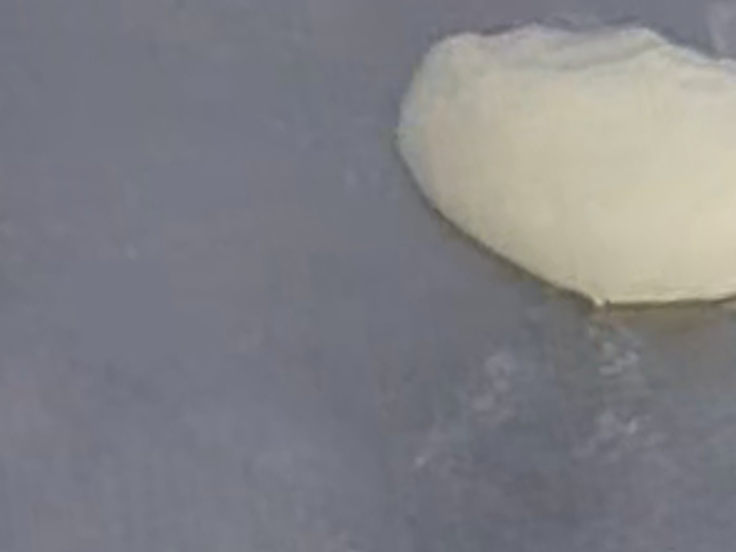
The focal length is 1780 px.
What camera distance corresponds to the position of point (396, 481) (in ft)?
1.833

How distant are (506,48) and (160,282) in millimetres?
136

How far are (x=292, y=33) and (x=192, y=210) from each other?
0.071 m

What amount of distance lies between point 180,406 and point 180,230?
0.192 feet

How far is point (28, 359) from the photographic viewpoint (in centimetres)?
60.0

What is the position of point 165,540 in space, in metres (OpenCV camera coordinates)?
(-0.061, 0.082, 0.571)

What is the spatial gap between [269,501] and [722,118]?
0.603ft

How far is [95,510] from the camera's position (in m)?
0.580

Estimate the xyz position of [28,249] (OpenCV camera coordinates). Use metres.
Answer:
(-0.108, -0.008, 0.611)

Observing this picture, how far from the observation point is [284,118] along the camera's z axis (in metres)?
0.609

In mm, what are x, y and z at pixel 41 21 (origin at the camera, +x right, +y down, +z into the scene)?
(-108, -86, 632)

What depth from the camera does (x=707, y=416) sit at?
0.540 meters

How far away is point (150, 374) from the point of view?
590 millimetres

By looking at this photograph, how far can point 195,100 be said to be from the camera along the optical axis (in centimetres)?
61.6

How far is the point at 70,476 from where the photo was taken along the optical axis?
585mm

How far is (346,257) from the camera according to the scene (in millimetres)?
585
